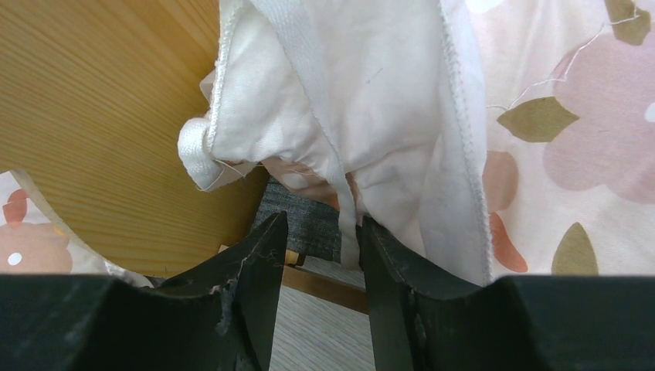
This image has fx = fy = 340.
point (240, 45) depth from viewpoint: 9.3cm.
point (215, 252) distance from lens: 17.2cm.
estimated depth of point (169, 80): 12.6cm.
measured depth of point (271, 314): 11.0cm.
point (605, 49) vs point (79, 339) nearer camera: Point (79, 339).
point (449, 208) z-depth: 9.9cm.
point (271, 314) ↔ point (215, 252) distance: 7.5cm.
